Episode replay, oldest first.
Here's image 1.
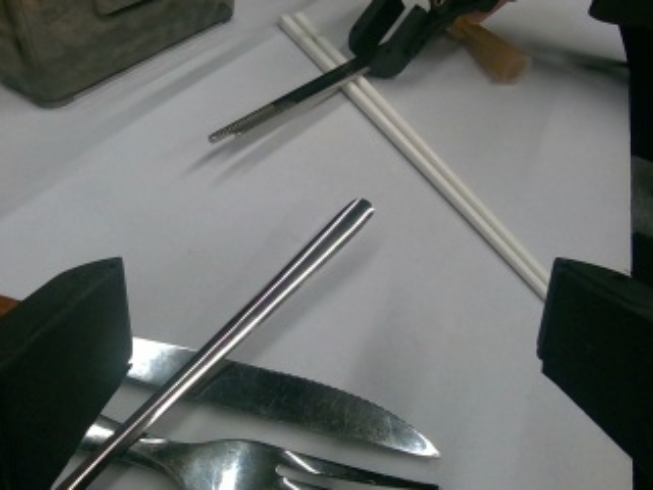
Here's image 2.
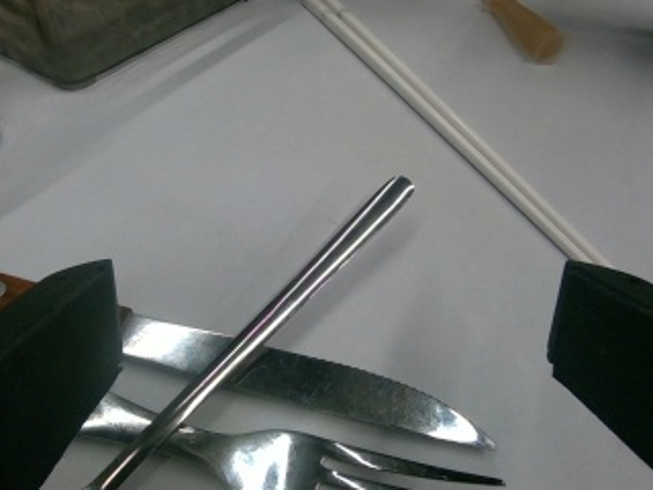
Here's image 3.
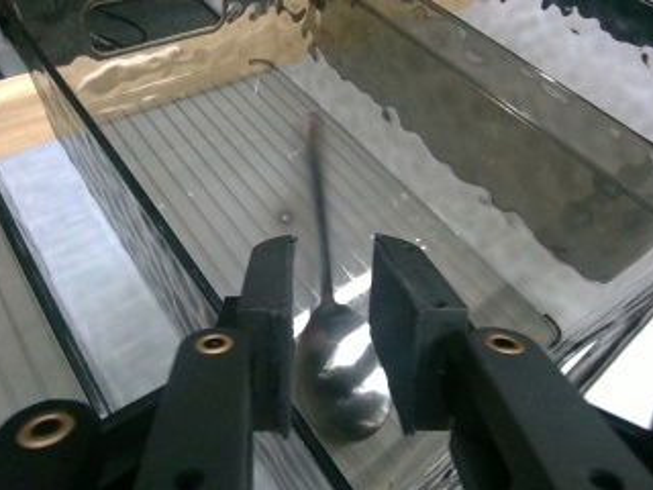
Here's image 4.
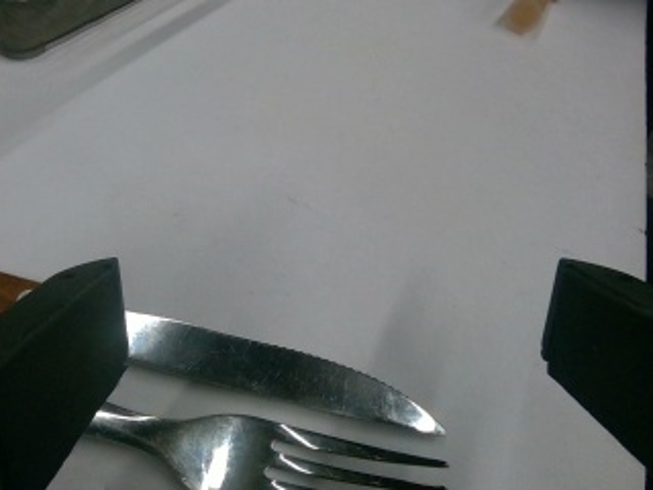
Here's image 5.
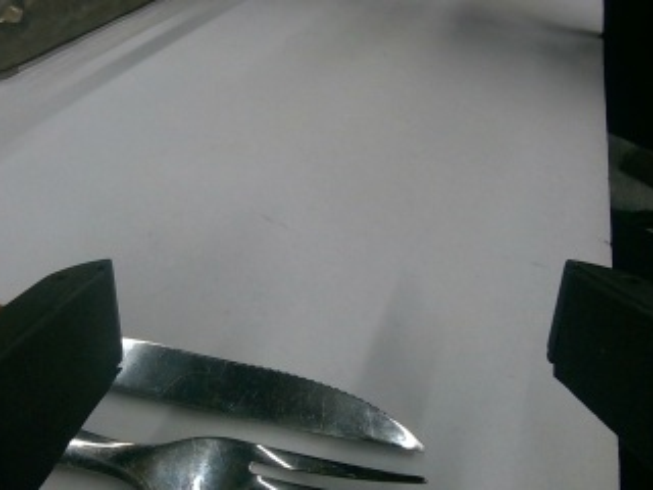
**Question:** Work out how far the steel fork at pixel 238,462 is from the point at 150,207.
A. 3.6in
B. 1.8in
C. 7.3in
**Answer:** A

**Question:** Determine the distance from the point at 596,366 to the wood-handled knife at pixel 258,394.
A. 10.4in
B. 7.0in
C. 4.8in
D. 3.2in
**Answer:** D

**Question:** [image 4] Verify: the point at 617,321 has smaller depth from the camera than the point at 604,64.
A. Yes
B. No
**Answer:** A

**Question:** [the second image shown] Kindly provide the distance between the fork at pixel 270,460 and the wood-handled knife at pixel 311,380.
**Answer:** 1.0in

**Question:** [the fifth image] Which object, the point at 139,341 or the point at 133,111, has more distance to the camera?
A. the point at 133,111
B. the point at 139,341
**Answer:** A

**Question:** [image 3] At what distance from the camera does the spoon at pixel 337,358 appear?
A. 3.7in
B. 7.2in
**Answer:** B

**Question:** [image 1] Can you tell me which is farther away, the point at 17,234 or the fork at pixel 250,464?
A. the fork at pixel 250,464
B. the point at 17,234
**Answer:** B

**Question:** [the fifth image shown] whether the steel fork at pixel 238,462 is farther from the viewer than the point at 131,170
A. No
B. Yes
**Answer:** A

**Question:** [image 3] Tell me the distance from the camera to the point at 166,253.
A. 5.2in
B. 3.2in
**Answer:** A

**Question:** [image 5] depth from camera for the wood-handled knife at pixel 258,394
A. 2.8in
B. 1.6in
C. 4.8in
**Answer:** C

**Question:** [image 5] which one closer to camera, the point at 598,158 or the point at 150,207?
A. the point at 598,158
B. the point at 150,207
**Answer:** B

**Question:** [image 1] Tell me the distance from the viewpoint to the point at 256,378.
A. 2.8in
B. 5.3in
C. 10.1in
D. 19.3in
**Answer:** B

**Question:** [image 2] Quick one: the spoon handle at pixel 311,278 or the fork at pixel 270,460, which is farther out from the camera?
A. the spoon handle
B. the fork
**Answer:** A

